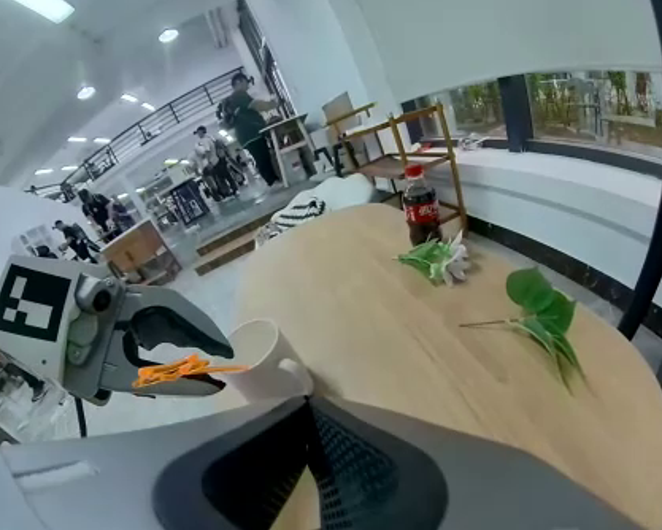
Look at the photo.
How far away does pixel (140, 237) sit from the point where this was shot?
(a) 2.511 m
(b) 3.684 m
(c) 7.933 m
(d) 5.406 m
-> (b) 3.684 m
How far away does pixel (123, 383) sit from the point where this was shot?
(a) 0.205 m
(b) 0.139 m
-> (b) 0.139 m
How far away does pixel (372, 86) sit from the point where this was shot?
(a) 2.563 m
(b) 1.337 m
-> (a) 2.563 m
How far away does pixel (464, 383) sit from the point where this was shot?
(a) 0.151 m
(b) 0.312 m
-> (b) 0.312 m
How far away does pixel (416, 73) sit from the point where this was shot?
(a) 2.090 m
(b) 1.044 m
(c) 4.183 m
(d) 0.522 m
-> (a) 2.090 m
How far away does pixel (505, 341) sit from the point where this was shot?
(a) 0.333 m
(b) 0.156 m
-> (a) 0.333 m
